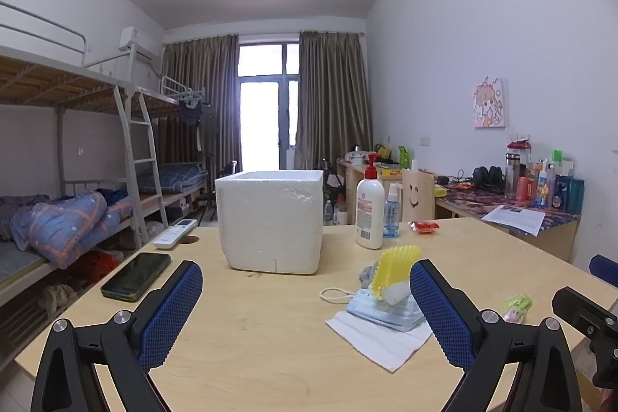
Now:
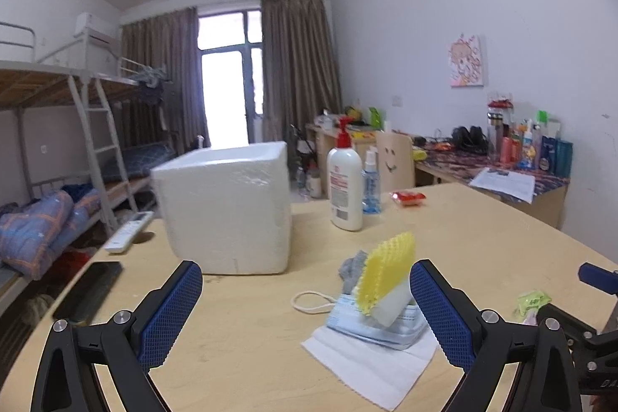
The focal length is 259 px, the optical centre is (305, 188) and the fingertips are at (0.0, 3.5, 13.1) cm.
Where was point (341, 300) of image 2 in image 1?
[359, 292]
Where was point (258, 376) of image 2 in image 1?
[288, 342]
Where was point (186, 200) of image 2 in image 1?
[241, 207]
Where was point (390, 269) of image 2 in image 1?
[397, 265]
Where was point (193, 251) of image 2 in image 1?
[240, 250]
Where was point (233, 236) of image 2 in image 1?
[276, 240]
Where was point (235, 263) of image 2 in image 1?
[275, 263]
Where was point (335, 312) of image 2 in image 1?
[354, 301]
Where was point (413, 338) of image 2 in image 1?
[413, 323]
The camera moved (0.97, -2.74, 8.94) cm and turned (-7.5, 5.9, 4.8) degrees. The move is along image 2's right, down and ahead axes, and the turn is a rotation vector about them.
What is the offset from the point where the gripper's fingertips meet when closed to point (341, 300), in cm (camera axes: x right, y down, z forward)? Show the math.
Match in image 1: (359, 292)
Lens distortion: small
With the camera's turn undone = (359, 292) rotated by (7.5, -5.9, -4.8) degrees = (337, 250)
Shift in y = 250 - 300 = -50 px
Pixels from centre = 250 - 188 = 62 px
Depth = (focal length * move down - pixels from centre * move ahead) / shift = (259 * (-2.74) - 62 * 8.94) / (-50) = (-709.66 - 554.28) / (-50) = -1263.94 / (-50) = 25.3 cm
Right of the camera ~ 3.8 cm
Down from the camera ~ 11.8 cm
From the fingertips = (right, down, depth) - fingertips = (3.8, 11.8, 25.3) - (0.0, 3.5, 13.1) = (3.8, 8.3, 12.2) cm
Between the fingers? no
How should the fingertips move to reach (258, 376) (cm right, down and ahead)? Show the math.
Match in image 1: (288, 342)
Lens distortion: too large to triangulate
Depth ~ 18.5 cm
Right of the camera ~ -4.2 cm
Down from the camera ~ 17.0 cm
From the fingertips = (right, down, depth) - fingertips = (-4.2, 17.0, 18.5) - (0.0, 3.5, 13.1) = (-4.2, 13.5, 5.4) cm
Between the fingers? no
